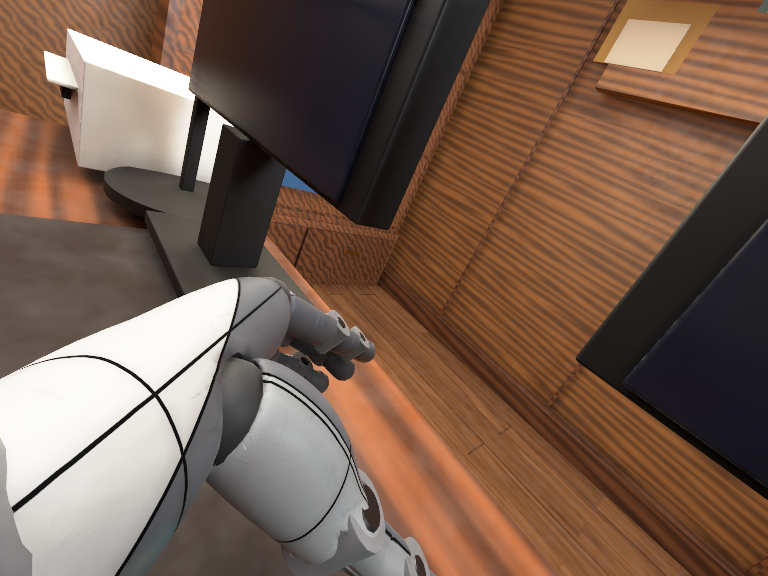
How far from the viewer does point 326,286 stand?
227.2cm

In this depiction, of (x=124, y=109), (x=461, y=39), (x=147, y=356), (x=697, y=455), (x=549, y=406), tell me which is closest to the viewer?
(x=147, y=356)

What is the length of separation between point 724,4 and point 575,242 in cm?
99.8

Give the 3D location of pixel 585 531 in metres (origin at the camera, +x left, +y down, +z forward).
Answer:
(-0.785, 0.949, 1.358)

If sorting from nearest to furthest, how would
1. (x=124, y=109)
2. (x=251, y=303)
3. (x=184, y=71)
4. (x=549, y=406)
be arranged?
(x=251, y=303) < (x=124, y=109) < (x=184, y=71) < (x=549, y=406)

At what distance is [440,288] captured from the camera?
2.328 meters

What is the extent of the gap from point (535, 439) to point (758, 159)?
192.2 cm

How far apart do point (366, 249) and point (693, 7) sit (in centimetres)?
183.4

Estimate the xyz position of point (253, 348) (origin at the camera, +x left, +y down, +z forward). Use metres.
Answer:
(0.035, 0.016, 0.094)

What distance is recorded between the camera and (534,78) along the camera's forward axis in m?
1.903

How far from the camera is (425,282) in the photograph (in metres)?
2.417

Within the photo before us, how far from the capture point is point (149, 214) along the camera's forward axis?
0.396m

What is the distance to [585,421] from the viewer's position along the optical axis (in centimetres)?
171.5

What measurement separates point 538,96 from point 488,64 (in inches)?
16.74

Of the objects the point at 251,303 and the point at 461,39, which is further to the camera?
the point at 461,39

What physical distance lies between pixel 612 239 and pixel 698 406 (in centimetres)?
181.3

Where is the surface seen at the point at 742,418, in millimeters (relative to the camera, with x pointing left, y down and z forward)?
(-124, 45, 120)

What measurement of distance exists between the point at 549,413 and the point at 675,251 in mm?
1917

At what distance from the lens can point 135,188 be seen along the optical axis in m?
0.436

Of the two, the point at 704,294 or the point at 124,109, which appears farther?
the point at 124,109

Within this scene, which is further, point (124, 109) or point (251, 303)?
point (124, 109)

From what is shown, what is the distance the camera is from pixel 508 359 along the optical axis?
199.4 centimetres

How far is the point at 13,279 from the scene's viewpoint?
0.891ft
